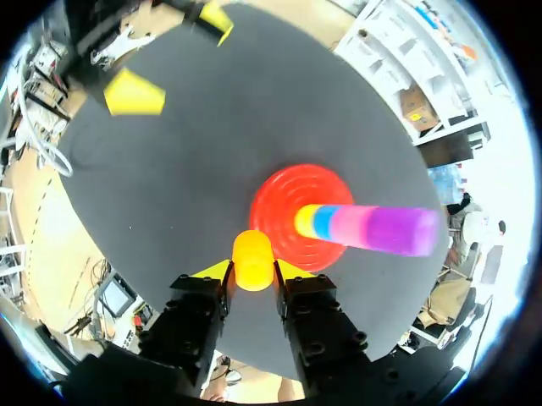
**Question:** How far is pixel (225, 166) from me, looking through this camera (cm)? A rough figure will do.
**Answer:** 26

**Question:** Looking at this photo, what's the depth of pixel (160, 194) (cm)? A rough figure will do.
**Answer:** 25

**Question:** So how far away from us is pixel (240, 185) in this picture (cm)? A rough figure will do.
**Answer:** 27

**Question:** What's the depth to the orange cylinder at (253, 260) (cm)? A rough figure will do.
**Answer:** 10

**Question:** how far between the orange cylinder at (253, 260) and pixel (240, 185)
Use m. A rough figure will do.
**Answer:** 0.17

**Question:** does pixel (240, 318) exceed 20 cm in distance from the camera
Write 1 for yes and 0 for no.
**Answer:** 1

